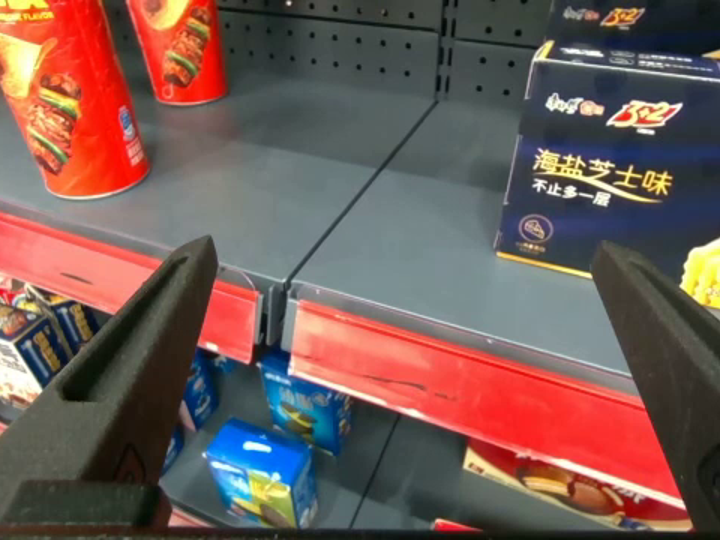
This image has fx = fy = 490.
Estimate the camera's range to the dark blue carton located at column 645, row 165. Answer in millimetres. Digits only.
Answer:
213
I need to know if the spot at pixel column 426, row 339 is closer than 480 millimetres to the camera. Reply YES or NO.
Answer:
YES.
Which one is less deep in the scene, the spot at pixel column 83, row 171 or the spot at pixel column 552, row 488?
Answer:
spot at pixel column 83, row 171
